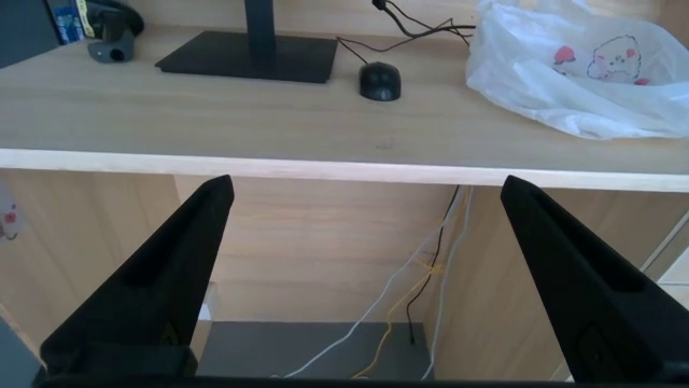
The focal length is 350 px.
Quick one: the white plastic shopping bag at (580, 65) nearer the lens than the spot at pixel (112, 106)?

no

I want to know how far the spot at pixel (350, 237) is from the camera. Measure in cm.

about 99.7 centimeters

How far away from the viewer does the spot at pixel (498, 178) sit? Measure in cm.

about 30.3 centimeters

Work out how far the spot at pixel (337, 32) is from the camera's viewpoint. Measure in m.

about 0.696 meters

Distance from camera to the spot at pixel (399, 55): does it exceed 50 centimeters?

yes

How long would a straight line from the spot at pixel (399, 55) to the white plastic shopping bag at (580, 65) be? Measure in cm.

about 27.8 centimeters

